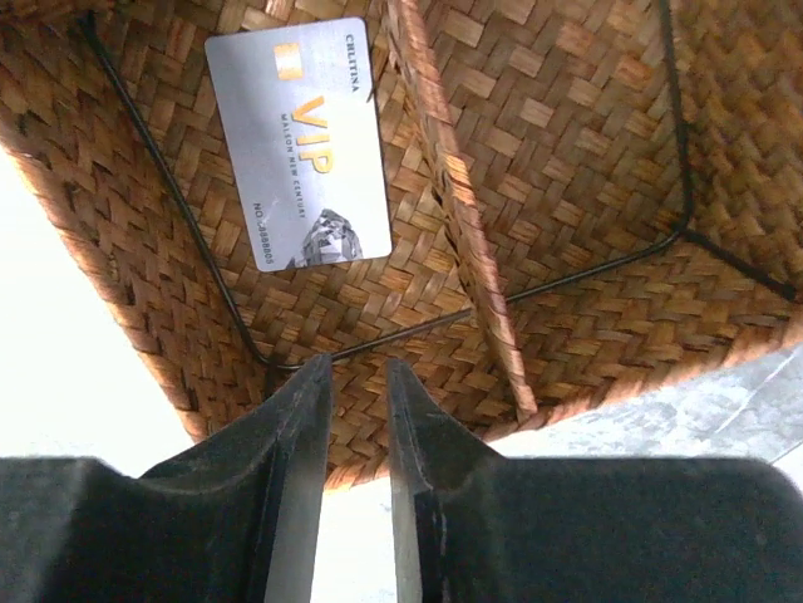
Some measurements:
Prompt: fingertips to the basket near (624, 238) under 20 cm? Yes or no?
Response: Yes.

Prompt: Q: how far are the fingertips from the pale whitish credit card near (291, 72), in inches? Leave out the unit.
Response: 4.2

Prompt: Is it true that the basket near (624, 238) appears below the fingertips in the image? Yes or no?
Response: No.

